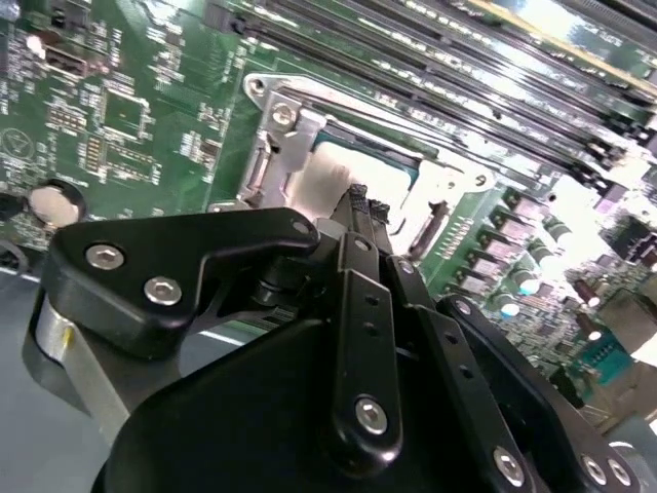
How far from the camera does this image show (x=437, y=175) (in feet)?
0.518

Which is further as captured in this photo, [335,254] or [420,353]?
[335,254]

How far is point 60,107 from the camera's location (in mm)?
155

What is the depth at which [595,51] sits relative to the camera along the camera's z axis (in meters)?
0.137

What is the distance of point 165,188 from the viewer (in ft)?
0.561

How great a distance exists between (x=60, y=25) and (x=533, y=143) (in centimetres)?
17.1

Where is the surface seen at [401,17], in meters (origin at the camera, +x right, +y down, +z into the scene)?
(0.025, -0.074, 0.132)

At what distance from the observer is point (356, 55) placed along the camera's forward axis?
13.9 centimetres

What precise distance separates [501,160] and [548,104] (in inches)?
0.98

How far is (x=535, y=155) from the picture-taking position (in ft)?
0.512

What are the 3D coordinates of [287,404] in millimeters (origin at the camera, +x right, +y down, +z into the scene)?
(-6, 26, 67)

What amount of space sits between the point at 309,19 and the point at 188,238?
0.090 meters

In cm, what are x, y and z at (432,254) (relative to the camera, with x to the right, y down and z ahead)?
(4.8, 0.4, 18.3)

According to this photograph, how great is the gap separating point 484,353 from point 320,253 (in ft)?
0.166

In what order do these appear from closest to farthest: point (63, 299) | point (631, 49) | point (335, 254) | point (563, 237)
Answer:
point (63, 299) < point (335, 254) < point (631, 49) < point (563, 237)

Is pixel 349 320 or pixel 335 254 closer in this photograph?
pixel 349 320

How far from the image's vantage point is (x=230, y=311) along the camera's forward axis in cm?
10.2

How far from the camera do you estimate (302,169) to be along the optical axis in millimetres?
157

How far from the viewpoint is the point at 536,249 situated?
7.04 inches

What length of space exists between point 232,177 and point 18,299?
112 millimetres

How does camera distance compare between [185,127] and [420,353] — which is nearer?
[420,353]

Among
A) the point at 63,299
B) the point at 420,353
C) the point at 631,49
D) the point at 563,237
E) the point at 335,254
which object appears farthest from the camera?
the point at 563,237

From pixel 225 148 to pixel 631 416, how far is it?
0.220 metres
